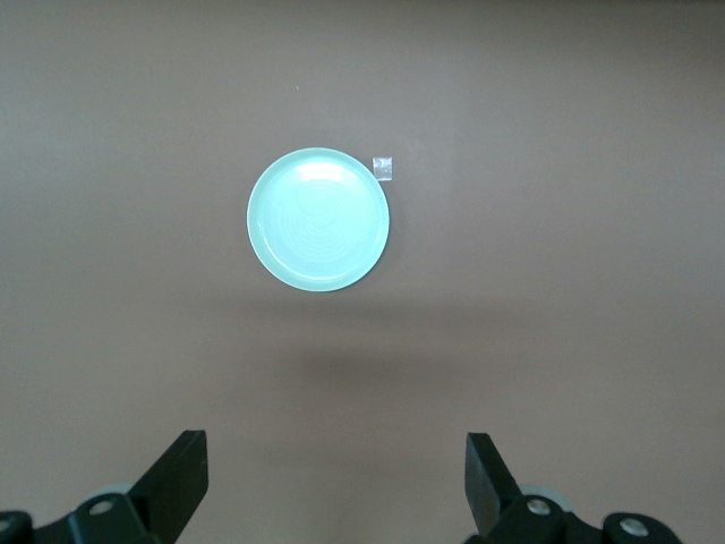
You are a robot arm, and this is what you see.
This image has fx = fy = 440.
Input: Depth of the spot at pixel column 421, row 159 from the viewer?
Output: 0.570 m
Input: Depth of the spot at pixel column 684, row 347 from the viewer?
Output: 0.590 m
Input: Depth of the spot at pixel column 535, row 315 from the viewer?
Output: 0.592 m
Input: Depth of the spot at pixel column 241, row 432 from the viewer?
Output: 0.632 m
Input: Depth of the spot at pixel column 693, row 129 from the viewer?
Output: 0.551 m
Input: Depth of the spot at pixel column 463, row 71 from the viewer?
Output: 0.553 m
